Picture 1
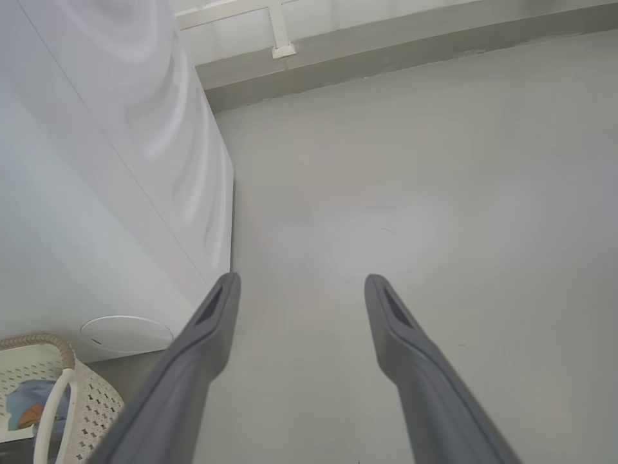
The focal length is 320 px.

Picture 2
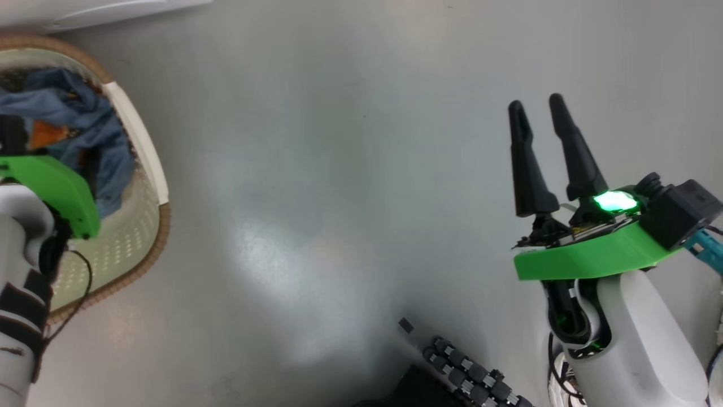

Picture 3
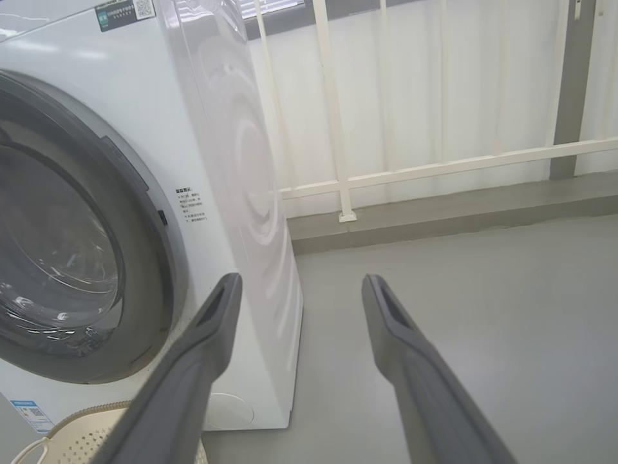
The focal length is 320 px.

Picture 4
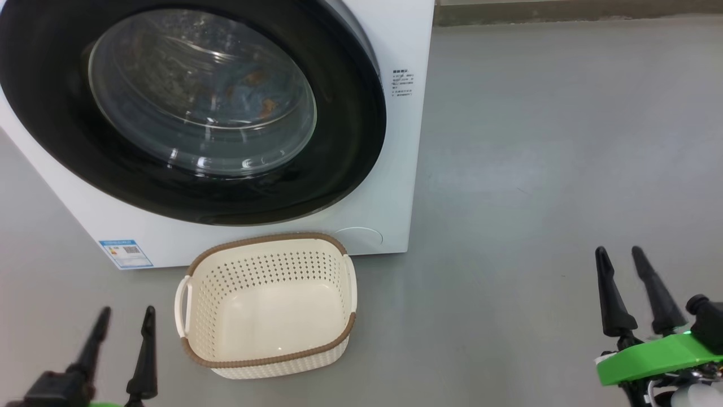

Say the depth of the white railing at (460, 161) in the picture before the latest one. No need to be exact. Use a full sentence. The range from the camera to the white railing at (460, 161) in the picture before the latest one is 1.30 metres.
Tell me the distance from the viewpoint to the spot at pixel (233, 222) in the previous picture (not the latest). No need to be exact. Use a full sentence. Measured from the camera, the spot at pixel (233, 222) in the previous picture (not the latest) is 0.45 metres away.
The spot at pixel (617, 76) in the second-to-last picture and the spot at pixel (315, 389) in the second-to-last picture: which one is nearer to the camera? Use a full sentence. Between the spot at pixel (617, 76) in the second-to-last picture and the spot at pixel (315, 389) in the second-to-last picture, the one more in the foreground is the spot at pixel (315, 389) in the second-to-last picture.
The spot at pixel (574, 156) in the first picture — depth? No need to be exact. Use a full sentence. The range from the camera to the spot at pixel (574, 156) in the first picture is 0.61 metres.
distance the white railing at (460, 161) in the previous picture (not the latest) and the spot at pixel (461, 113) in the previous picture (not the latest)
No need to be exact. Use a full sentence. Measured in 3D, the distance from the white railing at (460, 161) in the previous picture (not the latest) to the spot at pixel (461, 113) in the previous picture (not the latest) is 0.18 metres.
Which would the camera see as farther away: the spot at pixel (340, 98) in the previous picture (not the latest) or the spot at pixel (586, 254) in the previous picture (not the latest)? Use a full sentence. Between the spot at pixel (340, 98) in the previous picture (not the latest) and the spot at pixel (586, 254) in the previous picture (not the latest), the more distant from the lens is the spot at pixel (340, 98) in the previous picture (not the latest).
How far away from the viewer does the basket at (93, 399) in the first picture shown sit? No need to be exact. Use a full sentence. Measured from the camera, the basket at (93, 399) in the first picture shown is 0.33 metres away.
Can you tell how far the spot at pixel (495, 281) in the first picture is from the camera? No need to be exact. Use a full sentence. The range from the camera to the spot at pixel (495, 281) in the first picture is 0.46 metres.
